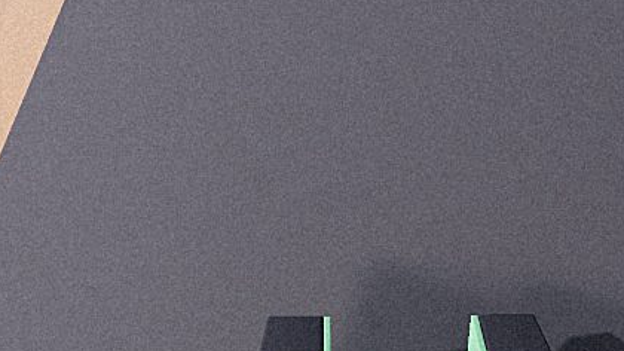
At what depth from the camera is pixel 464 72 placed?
126 millimetres

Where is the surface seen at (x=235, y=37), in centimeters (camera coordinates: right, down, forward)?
(-1.5, -2.7, 13.8)

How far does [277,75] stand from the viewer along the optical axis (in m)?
0.137

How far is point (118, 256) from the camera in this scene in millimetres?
154

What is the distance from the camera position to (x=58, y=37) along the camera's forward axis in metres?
0.149

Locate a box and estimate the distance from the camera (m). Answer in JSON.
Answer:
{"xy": [401, 145], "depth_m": 0.132}

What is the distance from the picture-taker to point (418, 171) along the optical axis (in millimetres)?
132

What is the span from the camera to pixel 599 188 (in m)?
0.123

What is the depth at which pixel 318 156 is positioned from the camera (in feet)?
0.450

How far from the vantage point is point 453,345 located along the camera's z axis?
13.6cm
